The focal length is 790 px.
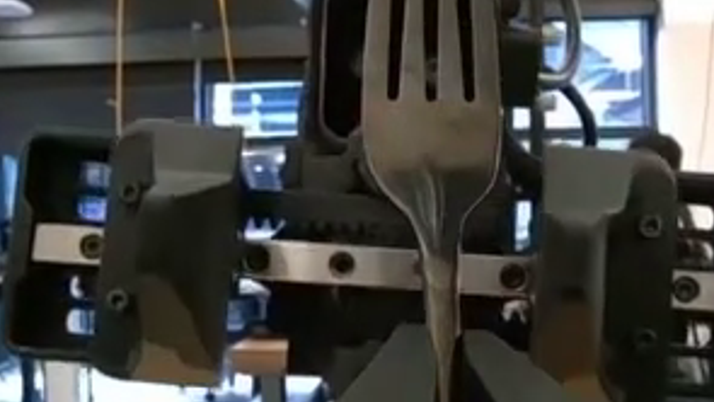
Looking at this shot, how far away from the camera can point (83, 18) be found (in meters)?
4.766

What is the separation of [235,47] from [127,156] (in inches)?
184.39

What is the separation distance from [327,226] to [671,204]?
3.19 inches

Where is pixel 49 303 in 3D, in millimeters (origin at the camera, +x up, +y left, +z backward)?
(-26, 76, -196)

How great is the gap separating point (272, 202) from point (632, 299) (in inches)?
3.48

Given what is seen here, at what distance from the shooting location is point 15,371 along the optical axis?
182.58 inches

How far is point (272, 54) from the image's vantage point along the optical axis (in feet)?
15.477

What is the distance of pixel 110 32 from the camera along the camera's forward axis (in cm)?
475.9

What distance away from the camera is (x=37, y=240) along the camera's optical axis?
19.2 cm

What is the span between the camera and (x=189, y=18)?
15.582 feet

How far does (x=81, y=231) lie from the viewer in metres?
0.192

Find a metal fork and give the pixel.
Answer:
(434, 144)

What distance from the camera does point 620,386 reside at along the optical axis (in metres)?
0.168

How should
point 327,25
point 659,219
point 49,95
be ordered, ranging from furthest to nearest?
point 49,95 > point 327,25 > point 659,219

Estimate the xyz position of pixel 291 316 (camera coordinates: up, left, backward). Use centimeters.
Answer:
(-2.9, 1.6, -19.6)

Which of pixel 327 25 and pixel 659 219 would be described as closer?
pixel 659 219

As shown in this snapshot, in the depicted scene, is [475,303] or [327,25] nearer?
[475,303]

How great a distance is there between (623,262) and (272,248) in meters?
0.082
